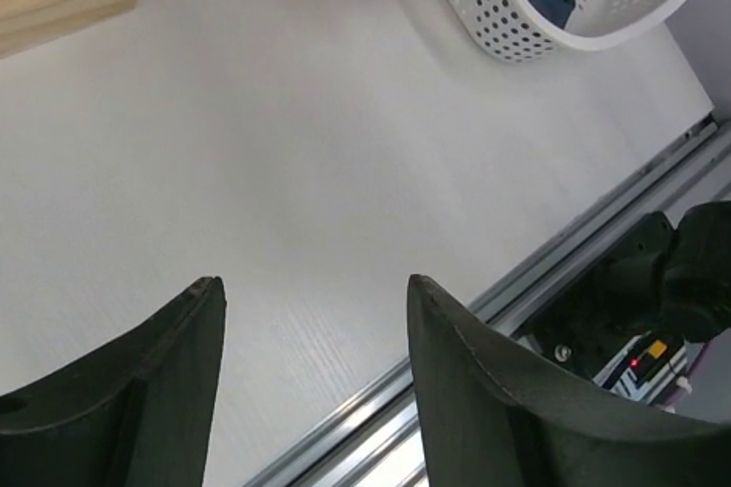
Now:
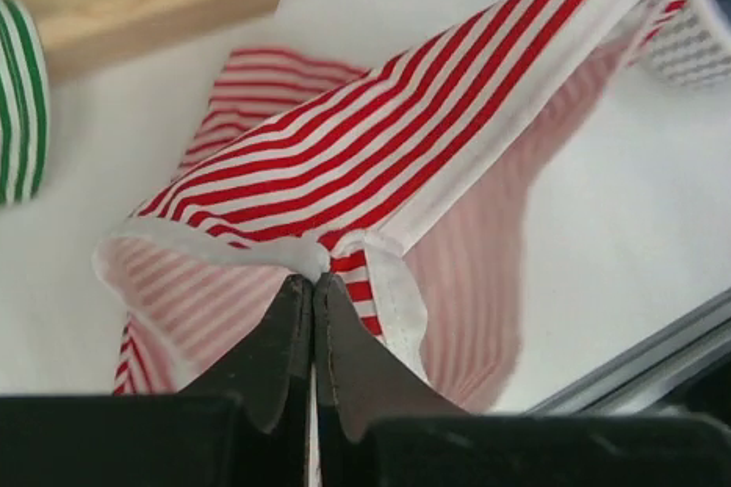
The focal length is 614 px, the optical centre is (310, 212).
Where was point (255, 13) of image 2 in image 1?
[115, 12]
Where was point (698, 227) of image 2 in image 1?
[531, 181]
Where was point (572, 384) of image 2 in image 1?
hidden
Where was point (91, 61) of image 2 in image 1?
out of view
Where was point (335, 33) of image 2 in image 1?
[194, 26]
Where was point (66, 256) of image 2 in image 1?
out of view
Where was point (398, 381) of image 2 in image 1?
on the gripper
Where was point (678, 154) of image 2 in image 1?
[509, 119]
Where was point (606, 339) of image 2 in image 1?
[463, 285]
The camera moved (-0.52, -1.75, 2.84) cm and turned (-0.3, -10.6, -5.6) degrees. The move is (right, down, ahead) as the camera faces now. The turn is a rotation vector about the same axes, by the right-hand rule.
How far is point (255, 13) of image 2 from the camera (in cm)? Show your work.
In image 1: (115, 12)
Lens distortion: small
With the camera's turn undone = (115, 12) rotated by (0.3, 10.6, 5.6) degrees = (254, 4)
Shift in y = 4 − 13 = -9 px, too small to triangulate
Depth by eye ≈ 40.3 cm
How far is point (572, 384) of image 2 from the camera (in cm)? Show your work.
In image 1: hidden, so can't triangulate
Depth by eye ≈ 41.4 cm
